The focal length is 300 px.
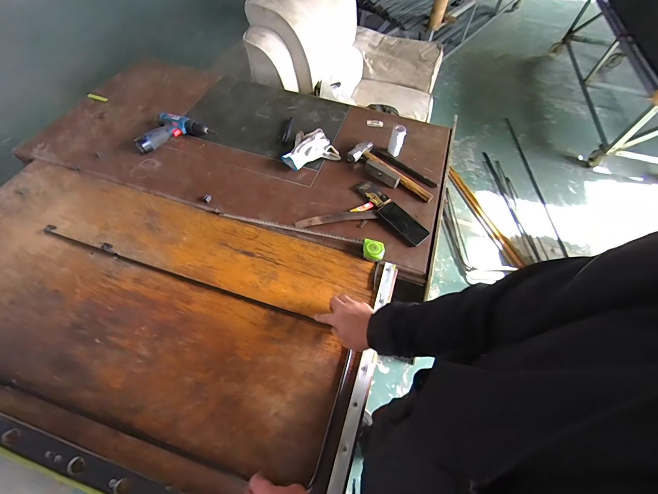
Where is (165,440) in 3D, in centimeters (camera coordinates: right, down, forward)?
(-32.6, 38.5, 59.9)

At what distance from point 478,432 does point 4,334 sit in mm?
976

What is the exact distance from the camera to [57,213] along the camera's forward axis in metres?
0.87

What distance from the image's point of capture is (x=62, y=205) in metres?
0.89

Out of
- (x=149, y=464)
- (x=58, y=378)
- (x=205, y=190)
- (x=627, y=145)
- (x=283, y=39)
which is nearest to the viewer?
(x=149, y=464)

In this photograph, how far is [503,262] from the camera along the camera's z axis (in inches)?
67.58

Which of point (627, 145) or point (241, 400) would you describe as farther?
point (627, 145)

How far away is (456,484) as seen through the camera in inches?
8.77

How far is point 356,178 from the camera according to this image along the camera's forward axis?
3.351 feet

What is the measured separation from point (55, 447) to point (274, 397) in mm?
417

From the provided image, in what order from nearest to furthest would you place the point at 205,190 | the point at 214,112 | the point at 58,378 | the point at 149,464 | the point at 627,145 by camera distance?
the point at 149,464
the point at 58,378
the point at 205,190
the point at 214,112
the point at 627,145

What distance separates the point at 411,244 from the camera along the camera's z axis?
855 mm

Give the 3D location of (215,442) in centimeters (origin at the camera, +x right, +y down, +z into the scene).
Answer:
(-22.6, 39.0, 60.1)

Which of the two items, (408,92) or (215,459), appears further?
(408,92)

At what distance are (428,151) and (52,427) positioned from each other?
126.9cm

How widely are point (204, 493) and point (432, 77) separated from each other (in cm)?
223.0

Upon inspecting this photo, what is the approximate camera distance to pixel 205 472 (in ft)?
1.89

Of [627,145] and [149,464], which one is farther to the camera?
[627,145]

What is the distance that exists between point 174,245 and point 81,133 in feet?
2.00

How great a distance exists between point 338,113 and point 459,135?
1.57m

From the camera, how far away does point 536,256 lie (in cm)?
179.6

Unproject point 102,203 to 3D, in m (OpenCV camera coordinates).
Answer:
(-0.671, -0.128, 0.895)

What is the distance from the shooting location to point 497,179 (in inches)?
82.48
